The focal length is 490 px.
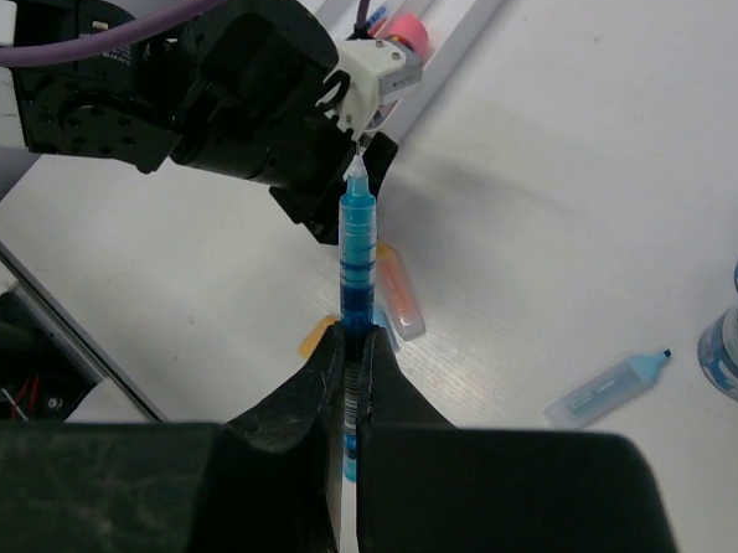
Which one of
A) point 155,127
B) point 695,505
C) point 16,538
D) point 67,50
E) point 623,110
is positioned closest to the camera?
point 16,538

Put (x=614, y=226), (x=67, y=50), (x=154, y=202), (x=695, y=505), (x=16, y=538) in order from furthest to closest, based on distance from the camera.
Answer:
(x=154, y=202) > (x=614, y=226) > (x=695, y=505) > (x=67, y=50) > (x=16, y=538)

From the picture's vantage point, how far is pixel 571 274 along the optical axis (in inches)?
15.81

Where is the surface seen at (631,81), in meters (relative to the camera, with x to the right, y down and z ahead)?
(0.248, -0.184, 0.451)

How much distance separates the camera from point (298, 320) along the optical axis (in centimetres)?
46.2

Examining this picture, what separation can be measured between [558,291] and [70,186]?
608mm

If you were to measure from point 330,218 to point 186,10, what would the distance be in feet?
0.633

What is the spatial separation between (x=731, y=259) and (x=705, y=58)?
20.1 cm

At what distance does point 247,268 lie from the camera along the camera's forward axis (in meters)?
0.501

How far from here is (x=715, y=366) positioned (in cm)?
32.6

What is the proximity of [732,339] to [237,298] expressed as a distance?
0.409 m

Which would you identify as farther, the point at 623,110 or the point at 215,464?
the point at 623,110

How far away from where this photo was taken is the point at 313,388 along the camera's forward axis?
0.311ft

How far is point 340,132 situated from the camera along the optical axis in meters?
0.349

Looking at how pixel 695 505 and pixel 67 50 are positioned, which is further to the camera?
pixel 695 505

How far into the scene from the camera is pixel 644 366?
1.159 ft

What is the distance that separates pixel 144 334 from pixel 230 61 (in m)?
0.349

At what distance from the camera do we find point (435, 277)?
43.6 centimetres

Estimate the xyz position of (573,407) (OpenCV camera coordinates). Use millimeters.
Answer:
(154, 98, 361)

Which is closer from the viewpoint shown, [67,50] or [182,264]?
[67,50]

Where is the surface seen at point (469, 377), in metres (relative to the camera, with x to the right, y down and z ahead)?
(0.082, 0.082, 0.396)

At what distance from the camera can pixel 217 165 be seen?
308mm

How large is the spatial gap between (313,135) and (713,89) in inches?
14.34
